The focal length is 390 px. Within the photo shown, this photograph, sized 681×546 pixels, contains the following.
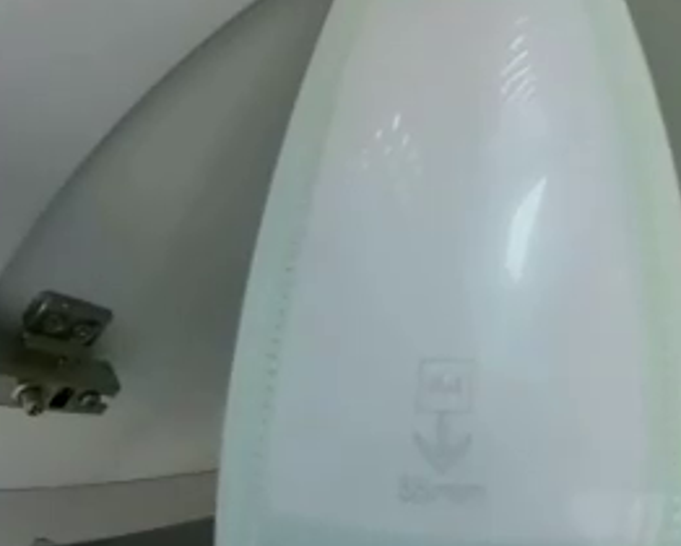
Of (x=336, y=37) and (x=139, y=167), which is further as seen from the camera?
(x=139, y=167)

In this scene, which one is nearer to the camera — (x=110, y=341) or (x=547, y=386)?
(x=547, y=386)

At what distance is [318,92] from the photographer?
0.079 metres

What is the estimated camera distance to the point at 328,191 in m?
0.070

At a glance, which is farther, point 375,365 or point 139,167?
point 139,167

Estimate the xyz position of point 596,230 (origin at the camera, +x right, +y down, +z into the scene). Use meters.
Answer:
(0.039, -0.007, 0.052)

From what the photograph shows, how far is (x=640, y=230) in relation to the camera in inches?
1.96

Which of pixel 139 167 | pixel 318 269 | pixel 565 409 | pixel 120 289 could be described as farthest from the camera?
pixel 120 289

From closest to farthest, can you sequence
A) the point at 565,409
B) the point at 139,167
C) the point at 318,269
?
1. the point at 565,409
2. the point at 318,269
3. the point at 139,167

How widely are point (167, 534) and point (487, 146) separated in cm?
9.7

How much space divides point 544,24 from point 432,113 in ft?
0.108

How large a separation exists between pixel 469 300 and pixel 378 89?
46 mm

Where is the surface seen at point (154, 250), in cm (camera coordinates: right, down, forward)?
(-7.2, -0.9, 15.5)

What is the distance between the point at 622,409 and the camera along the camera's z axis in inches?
1.66

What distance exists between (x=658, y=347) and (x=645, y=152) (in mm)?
36

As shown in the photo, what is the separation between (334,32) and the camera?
84mm

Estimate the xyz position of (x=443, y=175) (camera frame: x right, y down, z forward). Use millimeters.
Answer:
(16, -16, 63)

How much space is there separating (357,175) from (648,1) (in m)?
0.097

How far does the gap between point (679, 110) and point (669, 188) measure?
7.0cm

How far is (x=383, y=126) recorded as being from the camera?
7.1cm

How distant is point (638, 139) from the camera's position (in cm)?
5.5

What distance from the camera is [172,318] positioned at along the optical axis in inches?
7.05

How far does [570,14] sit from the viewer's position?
0.067 meters
